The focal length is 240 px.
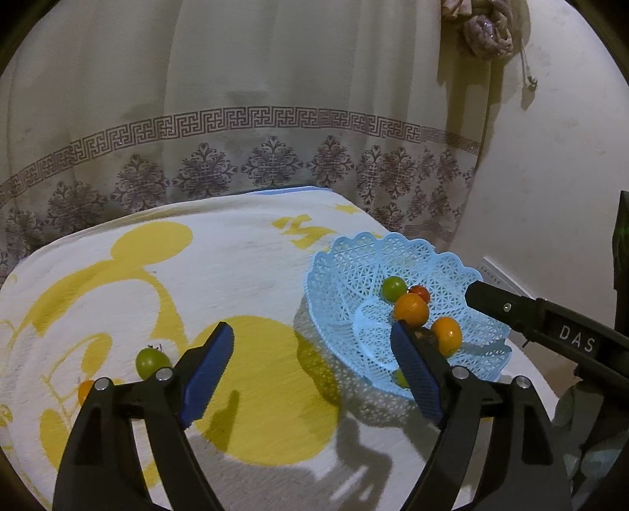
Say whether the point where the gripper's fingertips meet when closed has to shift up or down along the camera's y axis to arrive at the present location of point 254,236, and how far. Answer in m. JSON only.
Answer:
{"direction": "up", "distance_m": 0.068}

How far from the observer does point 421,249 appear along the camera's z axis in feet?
0.941

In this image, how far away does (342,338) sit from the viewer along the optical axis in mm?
209

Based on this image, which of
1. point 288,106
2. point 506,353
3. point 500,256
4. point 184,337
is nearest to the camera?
point 506,353

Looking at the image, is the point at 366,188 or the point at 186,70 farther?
the point at 366,188

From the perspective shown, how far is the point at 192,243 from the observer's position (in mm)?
334

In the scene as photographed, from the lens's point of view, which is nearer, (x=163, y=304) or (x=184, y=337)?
(x=184, y=337)

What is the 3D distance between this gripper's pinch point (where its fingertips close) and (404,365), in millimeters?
56

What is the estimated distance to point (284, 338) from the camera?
0.226 metres

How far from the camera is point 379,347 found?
215mm

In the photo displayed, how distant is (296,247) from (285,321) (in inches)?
4.77

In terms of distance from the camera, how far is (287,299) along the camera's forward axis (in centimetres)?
26.5

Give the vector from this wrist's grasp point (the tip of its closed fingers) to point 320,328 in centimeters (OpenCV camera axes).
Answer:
(0.6, 1.3, 3.0)

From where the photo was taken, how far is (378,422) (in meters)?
0.160

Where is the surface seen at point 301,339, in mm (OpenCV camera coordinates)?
(-10, 78, 227)

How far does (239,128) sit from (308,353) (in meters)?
0.454

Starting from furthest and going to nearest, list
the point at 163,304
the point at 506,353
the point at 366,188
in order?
1. the point at 366,188
2. the point at 163,304
3. the point at 506,353

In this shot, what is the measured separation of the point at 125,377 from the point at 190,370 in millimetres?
176

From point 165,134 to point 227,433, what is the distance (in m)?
0.497

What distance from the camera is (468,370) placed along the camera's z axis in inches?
2.68

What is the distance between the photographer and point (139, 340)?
19.6cm

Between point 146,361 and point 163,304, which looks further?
point 163,304

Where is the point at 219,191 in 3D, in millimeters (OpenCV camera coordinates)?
(-212, -154, 509)

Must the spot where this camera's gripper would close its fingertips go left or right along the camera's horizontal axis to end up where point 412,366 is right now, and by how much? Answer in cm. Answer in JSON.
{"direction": "right", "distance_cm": 4.2}

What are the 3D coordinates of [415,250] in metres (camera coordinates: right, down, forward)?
(0.132, -0.010, 0.289)

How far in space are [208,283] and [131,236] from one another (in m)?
0.208

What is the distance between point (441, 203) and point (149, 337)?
1.052m
